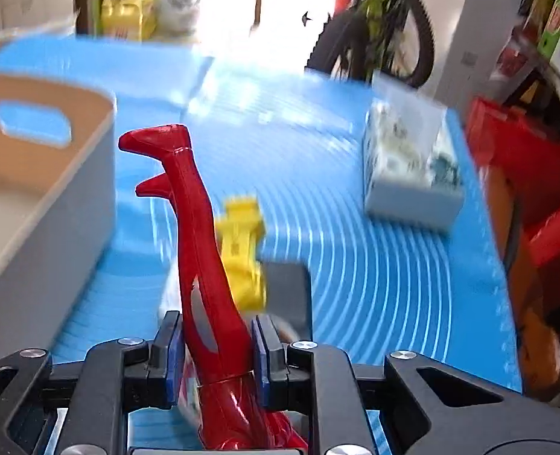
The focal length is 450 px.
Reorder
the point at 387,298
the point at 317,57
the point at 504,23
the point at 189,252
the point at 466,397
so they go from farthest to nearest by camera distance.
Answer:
the point at 504,23 → the point at 317,57 → the point at 387,298 → the point at 189,252 → the point at 466,397

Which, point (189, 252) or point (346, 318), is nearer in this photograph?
point (189, 252)

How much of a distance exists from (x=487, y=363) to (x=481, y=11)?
4.125 ft

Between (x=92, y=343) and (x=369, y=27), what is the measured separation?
0.825 meters

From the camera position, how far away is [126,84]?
52.8cm

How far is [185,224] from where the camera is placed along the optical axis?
0.128m

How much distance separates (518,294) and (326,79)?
46.3 cm

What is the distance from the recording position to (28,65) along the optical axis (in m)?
0.538

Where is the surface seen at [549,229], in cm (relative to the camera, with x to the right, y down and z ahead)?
(56.0, 0.6, 81.3)

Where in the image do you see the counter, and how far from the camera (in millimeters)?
[373,281], 370 millimeters

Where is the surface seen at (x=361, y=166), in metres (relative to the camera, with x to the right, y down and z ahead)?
(0.088, -0.064, 0.478)

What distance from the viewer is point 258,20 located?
6.220ft

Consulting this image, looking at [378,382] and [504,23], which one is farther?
[504,23]

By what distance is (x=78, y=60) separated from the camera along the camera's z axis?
1.838ft

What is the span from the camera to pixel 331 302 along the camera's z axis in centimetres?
34.8

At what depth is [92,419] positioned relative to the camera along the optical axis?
0.209 ft

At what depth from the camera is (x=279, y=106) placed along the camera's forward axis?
0.539 m

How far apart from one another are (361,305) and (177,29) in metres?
1.652
